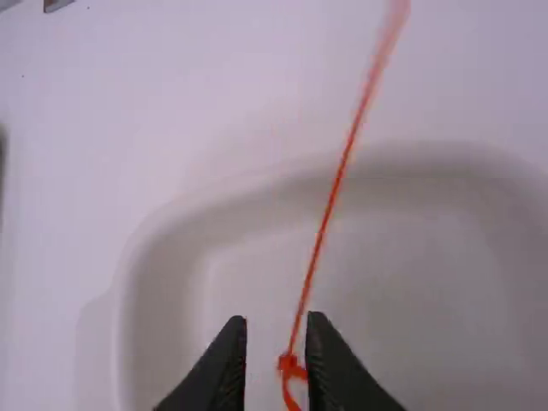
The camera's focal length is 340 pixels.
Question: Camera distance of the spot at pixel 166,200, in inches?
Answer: The camera is separated from the spot at pixel 166,200 by 9in.

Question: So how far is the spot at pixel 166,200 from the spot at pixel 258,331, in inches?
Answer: The spot at pixel 166,200 and the spot at pixel 258,331 sit about 4in from each other.

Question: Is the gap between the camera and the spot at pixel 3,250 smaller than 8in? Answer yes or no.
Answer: no

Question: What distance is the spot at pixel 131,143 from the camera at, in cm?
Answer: From where the picture was taken, the spot at pixel 131,143 is about 24cm away.

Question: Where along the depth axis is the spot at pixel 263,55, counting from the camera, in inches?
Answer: The depth of the spot at pixel 263,55 is 8in.

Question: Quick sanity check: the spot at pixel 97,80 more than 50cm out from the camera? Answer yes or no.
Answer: no

